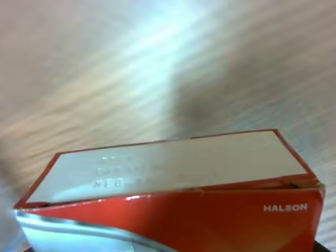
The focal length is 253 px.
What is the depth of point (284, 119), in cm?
17.5
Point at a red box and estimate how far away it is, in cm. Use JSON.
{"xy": [186, 209], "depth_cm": 5.7}
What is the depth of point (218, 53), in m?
0.164
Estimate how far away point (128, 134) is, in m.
0.193
